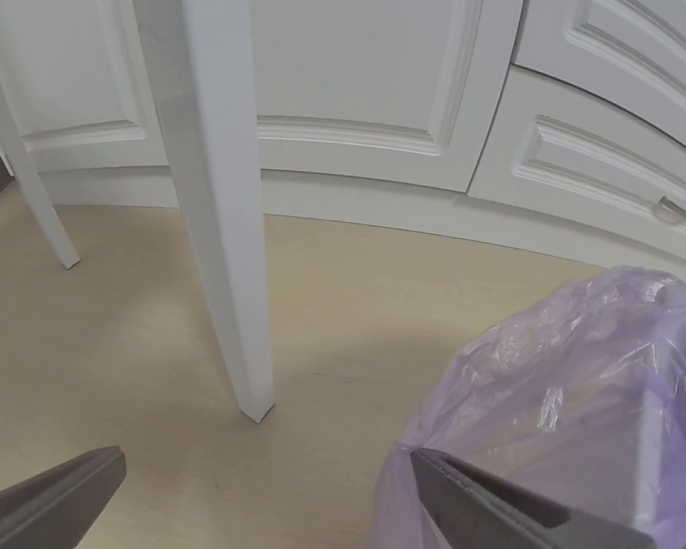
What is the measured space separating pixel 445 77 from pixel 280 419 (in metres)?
0.407

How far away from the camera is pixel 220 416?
26.1 cm

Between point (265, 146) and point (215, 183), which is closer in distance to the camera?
point (215, 183)

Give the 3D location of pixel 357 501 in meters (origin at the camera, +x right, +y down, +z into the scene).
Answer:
(0.022, 0.193, 0.233)

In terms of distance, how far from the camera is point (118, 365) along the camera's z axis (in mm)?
273

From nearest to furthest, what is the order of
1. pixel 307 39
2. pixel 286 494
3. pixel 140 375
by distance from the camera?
pixel 286 494
pixel 140 375
pixel 307 39

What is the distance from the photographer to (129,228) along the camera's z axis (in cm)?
43.0

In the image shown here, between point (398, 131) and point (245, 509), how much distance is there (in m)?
0.437

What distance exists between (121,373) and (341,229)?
0.362 m

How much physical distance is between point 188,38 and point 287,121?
341mm

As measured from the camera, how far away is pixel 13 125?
20.8 centimetres

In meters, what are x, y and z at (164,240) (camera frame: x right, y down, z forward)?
(-0.265, -0.055, 0.419)

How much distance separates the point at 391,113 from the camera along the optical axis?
0.366m

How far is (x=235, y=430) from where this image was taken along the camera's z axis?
0.839ft

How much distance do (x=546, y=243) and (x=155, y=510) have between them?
2.093 ft

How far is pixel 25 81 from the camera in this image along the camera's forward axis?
270 mm

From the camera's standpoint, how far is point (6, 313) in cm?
27.7

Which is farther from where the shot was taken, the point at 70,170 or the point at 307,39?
the point at 70,170

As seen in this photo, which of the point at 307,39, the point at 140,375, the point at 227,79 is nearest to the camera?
the point at 227,79

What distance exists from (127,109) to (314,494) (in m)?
0.511

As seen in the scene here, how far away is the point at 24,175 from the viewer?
0.243 metres

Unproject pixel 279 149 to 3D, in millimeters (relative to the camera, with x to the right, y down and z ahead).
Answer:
(-79, -167, 399)

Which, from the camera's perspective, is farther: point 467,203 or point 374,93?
point 467,203
